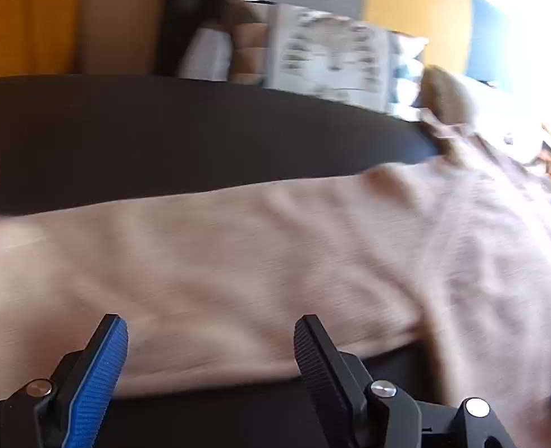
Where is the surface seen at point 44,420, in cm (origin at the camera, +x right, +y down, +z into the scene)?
(-5.2, 4.7, 5.8)

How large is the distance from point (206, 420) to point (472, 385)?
15.5 cm

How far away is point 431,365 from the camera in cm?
18.1

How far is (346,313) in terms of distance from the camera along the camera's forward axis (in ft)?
0.633

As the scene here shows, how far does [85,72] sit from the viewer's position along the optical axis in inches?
41.82

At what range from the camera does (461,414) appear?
71 mm

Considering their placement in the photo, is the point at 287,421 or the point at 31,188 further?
the point at 31,188

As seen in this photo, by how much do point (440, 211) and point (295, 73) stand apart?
0.585 meters

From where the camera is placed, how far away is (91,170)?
0.821 feet

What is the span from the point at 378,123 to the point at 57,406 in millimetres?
465

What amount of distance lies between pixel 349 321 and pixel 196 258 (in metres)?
0.096

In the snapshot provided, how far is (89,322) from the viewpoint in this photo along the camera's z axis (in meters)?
0.151

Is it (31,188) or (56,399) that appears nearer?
(56,399)

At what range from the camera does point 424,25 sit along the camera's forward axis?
0.844 meters

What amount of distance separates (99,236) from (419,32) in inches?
40.69

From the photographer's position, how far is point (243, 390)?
0.154 metres

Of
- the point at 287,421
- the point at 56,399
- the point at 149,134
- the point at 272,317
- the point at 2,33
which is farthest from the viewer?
the point at 2,33

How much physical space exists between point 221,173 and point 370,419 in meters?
0.235

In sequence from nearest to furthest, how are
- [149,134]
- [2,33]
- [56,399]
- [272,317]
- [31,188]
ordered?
[56,399] → [272,317] → [31,188] → [149,134] → [2,33]

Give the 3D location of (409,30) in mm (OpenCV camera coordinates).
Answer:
(417, -553, 849)

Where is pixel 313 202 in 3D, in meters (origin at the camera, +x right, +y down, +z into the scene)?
(0.029, -0.016, 0.265)

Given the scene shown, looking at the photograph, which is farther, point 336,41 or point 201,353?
point 336,41

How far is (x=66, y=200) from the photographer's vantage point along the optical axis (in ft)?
0.715
